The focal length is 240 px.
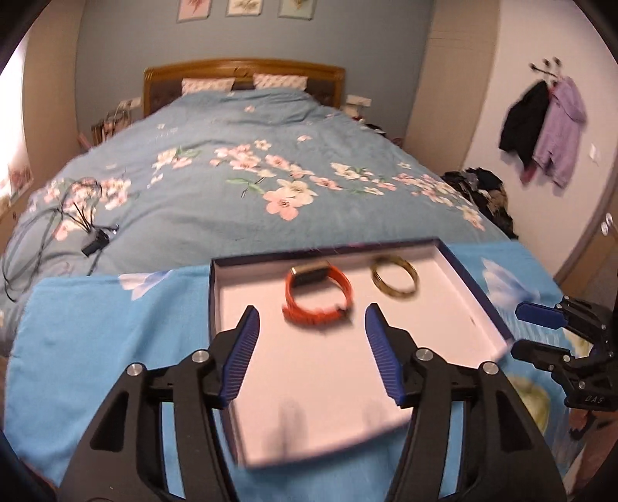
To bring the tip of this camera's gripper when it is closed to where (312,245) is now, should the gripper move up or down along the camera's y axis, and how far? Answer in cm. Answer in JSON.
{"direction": "up", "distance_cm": 4.2}

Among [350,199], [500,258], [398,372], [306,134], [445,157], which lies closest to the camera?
[398,372]

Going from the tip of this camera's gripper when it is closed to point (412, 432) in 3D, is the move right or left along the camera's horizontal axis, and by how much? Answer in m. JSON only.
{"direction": "right", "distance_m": 0.026}

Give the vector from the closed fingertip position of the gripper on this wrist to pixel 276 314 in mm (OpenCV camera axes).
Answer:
(-32, 26, 84)

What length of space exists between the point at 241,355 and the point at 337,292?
0.167 meters

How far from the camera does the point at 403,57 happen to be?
1.674 m

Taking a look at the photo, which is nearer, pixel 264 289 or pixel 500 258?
pixel 264 289

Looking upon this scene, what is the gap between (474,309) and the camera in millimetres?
241

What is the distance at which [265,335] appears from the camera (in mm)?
196

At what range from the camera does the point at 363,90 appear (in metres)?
1.904

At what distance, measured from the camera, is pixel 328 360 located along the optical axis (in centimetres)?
18.7

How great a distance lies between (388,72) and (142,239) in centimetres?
249.7

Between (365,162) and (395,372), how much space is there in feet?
2.950

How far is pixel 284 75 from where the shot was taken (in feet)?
5.212

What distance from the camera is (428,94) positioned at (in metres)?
1.807

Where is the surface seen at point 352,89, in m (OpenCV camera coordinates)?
(0.390, -1.524, 1.874)

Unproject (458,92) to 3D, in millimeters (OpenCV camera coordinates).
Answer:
(1286, -1375, 1451)

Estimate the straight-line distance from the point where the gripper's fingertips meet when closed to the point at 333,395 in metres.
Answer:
0.089

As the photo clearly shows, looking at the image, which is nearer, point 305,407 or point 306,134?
point 305,407

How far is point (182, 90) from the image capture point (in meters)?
1.412

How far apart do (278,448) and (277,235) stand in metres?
0.326

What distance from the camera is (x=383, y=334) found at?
89 millimetres

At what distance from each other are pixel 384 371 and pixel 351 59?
241.5 centimetres

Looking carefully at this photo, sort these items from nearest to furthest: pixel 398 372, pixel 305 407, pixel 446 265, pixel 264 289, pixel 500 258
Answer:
1. pixel 398 372
2. pixel 305 407
3. pixel 264 289
4. pixel 446 265
5. pixel 500 258

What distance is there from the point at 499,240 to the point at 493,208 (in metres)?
0.932

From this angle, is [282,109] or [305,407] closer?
[305,407]

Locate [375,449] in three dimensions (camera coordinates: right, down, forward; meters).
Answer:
(0.048, 0.153, 0.129)
